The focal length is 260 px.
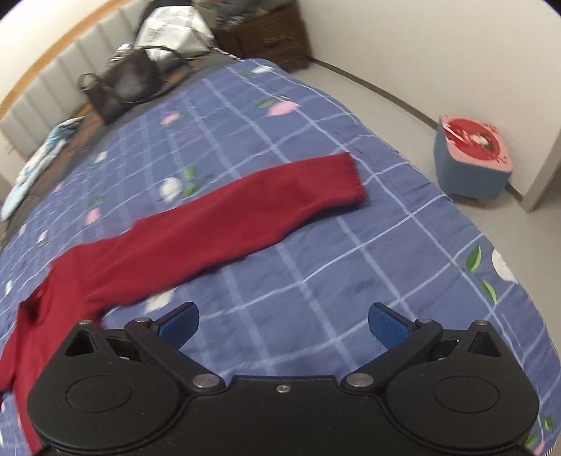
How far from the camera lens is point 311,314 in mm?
225

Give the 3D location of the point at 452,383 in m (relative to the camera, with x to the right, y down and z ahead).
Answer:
(0.041, 0.035, 0.048)

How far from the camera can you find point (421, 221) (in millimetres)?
243

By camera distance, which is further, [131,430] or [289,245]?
[289,245]

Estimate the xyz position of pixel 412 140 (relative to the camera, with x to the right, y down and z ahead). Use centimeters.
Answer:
(59.8, -47.5, 105.2)

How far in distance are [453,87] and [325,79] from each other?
934mm

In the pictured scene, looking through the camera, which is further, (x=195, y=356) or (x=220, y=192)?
(x=220, y=192)

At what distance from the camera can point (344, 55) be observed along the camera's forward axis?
51.45 inches

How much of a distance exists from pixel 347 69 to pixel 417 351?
1.769m

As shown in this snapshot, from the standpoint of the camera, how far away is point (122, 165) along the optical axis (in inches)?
18.25

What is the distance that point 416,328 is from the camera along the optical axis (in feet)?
0.279

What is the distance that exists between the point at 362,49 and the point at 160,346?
1599 millimetres

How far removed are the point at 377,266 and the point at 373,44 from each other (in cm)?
137.1

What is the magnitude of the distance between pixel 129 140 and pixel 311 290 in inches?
22.13

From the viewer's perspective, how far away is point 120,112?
773 mm

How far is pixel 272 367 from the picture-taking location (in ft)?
0.688

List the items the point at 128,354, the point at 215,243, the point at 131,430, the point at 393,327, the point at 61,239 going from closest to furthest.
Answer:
the point at 131,430
the point at 128,354
the point at 393,327
the point at 215,243
the point at 61,239

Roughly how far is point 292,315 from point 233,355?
67mm

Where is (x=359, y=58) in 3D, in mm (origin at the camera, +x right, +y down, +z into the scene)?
(436, -1066, 1202)

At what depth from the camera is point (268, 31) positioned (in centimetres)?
130.9

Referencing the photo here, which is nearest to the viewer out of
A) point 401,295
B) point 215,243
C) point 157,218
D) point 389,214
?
point 401,295

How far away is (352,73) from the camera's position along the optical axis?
4.477 ft

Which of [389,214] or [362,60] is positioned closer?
[389,214]
